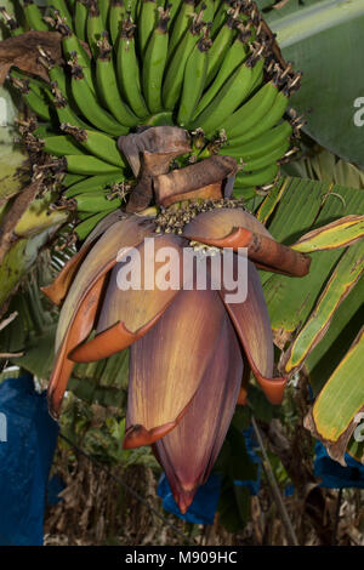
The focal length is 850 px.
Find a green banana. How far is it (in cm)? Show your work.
Pixel: (155, 64)
Edge pixels: (151, 112), (161, 11)
Apparent size = √((161 − 151)² + (112 − 11)²) = 101 px
True size ≈ 11.0 cm
Distance = focal length × true size ÷ apparent size = 850 × 11.0 ÷ 101 = 92.6 cm
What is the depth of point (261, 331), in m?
0.878
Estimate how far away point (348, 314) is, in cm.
104.9
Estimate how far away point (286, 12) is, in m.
1.100
